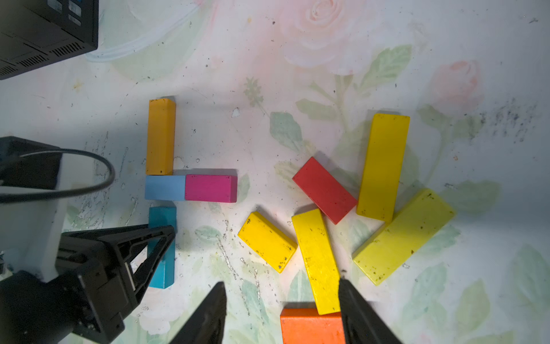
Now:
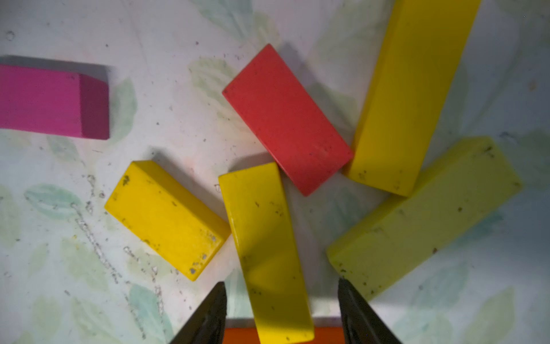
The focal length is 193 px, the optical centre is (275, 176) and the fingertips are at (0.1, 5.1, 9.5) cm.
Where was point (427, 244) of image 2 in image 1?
[407, 248]
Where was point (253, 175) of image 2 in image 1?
[308, 215]
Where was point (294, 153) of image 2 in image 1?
[328, 203]
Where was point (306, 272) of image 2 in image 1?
[340, 267]
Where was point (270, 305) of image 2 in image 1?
[322, 286]
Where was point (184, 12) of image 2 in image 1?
[271, 143]
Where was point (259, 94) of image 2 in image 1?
[309, 178]
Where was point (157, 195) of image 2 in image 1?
[262, 227]
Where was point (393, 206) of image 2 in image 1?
[384, 228]
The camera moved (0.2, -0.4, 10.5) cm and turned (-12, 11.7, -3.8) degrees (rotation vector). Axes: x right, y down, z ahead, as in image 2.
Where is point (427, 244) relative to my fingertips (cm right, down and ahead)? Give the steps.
Match in image 1: (407, 248)
Lens distortion: small
Without the rotation = (407, 248) rotated by (12, -11.7, 3.8) degrees = (348, 206)
Shift in x = 348 - 427 = -79 px
Pixels from centre = 348 - 275 = 73 px
Depth = (focal length × move right - pixels from centre × move ahead) / shift = (193 × 0.2 - 73 × 10.5) / (-79) = (38.6 - 766.5) / (-79) = -727.9 / (-79) = 9.2 cm
Right of the camera ≈ 7.3 cm
Down from the camera ≈ 3.0 cm
Offset = (right, down, depth) - fingertips = (7.3, 3.0, 9.2) - (0.1, 5.1, 9.5) = (7.2, -2.1, -0.3) cm
Between the fingers? no
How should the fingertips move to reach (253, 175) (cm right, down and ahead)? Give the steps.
Match in image 1: (308, 215)
Lens distortion: small
Without the rotation = (308, 215) rotated by (12, -11.7, 3.8) degrees = (267, 174)
Shift in x = 267 - 253 = 14 px
Pixels from centre = 267 - 275 = -8 px
Depth = (focal length × move right - pixels from centre × move ahead) / shift = (193 × 0.2 - (-8) × 10.5) / 14 = (38.6 - (-84)) / 14 = 122.6 / 14 = 8.8 cm
Right of the camera = (x - centre x) × depth / focal length = (253 - 275) × 8.8 / 193 = -1.0 cm
Down from the camera = (y - centre y) × depth / focal length = (175 - 176) × 8.8 / 193 = 0.0 cm
Offset = (right, down, depth) - fingertips = (-1.0, 0.0, 8.8) - (0.1, 5.1, 9.5) = (-1.1, -5.1, -0.7) cm
Between the fingers? no
